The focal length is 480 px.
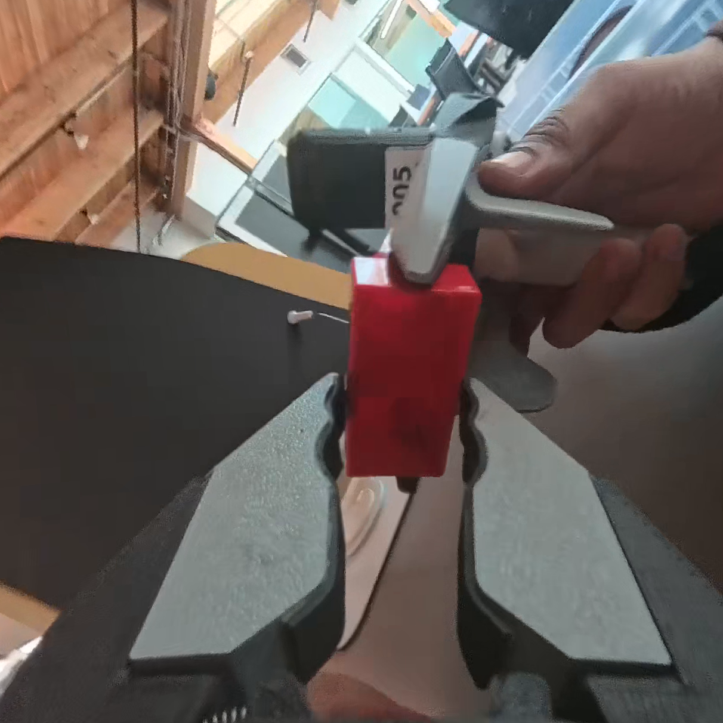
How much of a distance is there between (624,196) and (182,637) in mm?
211

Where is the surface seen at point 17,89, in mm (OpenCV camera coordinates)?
(-2622, -2037, 4309)

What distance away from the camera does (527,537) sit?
0.247ft

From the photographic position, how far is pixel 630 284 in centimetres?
18.6

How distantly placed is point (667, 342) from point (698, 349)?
21mm

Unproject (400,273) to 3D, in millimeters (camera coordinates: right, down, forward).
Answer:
(10, -21, 124)

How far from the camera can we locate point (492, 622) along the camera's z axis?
63 mm

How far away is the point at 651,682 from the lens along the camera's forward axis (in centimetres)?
5.3

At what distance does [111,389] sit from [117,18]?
18.190ft

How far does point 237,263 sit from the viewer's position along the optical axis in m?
0.47

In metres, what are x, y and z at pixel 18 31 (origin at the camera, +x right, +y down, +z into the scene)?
(-2.397, -2.278, 4.014)

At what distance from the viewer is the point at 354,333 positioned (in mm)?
123

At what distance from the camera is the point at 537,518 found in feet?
0.26

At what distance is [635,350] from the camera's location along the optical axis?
25.6 centimetres

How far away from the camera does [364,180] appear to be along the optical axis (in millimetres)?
254
